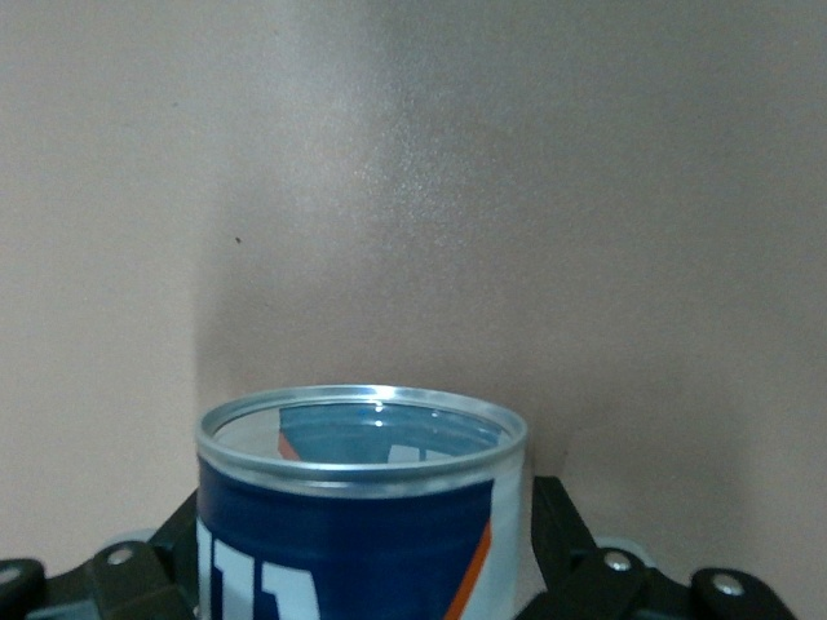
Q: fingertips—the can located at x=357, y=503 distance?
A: 0.083 m.
